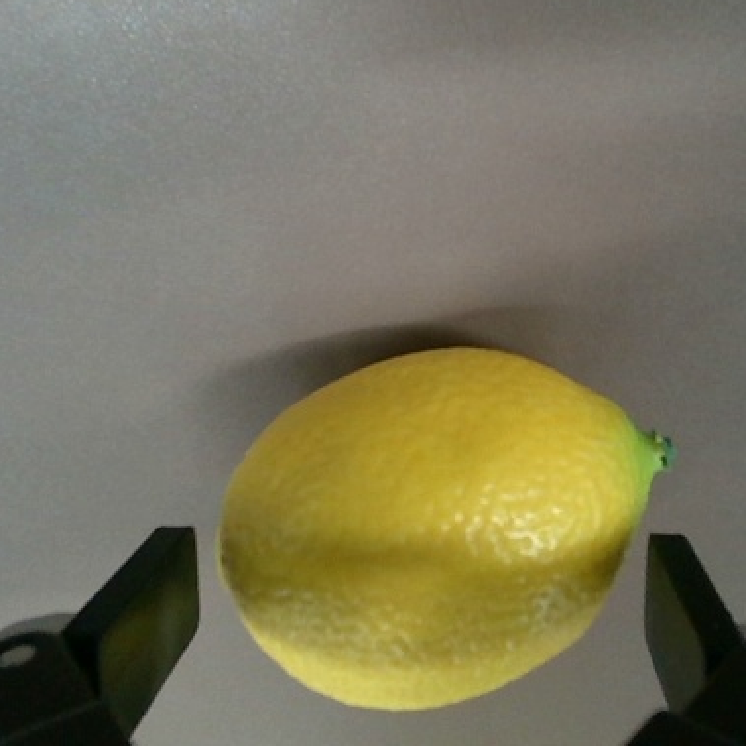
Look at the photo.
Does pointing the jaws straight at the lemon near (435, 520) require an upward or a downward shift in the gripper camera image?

up

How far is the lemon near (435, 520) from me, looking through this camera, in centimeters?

12.2

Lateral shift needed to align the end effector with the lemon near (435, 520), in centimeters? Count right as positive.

+0.5

